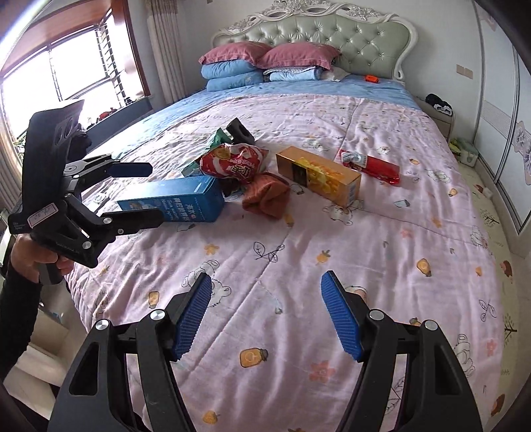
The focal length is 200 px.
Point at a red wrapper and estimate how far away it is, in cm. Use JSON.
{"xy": [229, 161], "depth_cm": 25.1}
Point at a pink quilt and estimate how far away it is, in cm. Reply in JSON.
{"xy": [266, 363], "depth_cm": 12.9}
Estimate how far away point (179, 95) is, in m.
1.866
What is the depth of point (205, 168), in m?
0.238
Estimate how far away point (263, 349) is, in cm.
13.8
